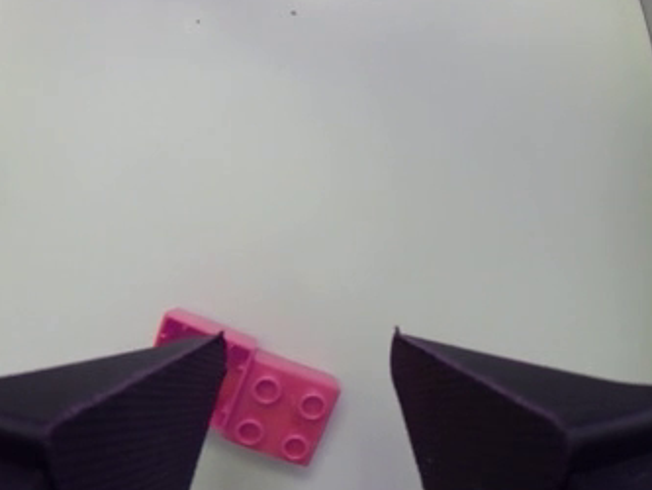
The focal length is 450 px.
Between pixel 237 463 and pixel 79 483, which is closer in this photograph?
pixel 79 483

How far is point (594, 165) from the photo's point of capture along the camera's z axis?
0.18 metres

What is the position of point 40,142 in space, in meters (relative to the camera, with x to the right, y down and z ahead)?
(-0.118, -0.042, 0.153)

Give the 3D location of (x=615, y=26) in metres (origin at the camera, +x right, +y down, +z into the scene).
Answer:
(0.162, -0.117, 0.185)

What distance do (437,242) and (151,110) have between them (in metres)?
0.12

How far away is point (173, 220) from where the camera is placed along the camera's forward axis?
0.517 feet

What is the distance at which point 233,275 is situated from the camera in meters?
0.16

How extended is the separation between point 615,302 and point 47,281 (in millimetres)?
247

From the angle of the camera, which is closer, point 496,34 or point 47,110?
point 47,110

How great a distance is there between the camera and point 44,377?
6.0 centimetres

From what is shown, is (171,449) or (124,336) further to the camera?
(124,336)

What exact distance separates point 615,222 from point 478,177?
77 mm

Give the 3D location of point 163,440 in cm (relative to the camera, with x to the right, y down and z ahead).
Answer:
(-3.1, 3.8, 7.6)

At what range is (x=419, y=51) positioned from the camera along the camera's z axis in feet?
0.56

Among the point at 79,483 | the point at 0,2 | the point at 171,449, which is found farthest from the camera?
the point at 0,2

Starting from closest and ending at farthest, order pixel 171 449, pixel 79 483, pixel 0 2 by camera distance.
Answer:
pixel 79 483
pixel 171 449
pixel 0 2

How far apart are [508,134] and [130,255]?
0.16 metres

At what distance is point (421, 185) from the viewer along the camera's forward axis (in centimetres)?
16.8

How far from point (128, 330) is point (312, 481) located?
0.303 ft

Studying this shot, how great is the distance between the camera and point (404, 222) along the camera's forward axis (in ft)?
0.55

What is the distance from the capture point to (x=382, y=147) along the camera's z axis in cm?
16.7

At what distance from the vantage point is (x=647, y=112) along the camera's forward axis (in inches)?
7.22

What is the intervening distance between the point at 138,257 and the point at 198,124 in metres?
0.06
